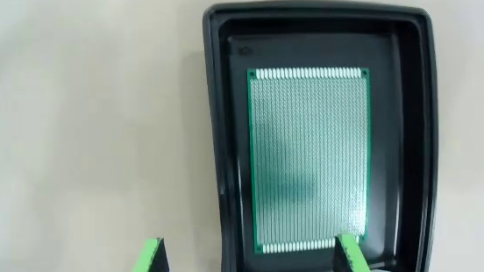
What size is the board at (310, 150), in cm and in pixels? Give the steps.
Real size ~ 12.3 cm
Edges: (308, 66), (313, 250)
Apparent size = sqrt((313 - 308)**2 + (250 - 66)**2) = 184 px
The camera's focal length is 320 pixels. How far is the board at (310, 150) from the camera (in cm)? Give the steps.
Depth = focal length * real size / apparent size = 320 * 12.3 / 184 = 21.4 cm
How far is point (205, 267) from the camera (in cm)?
20.9
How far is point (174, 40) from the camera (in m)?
0.19
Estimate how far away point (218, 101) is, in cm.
16.3
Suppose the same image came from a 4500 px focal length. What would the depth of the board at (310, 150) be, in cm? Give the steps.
Depth = focal length * real size / apparent size = 4500 * 12.3 / 184 = 300.8 cm
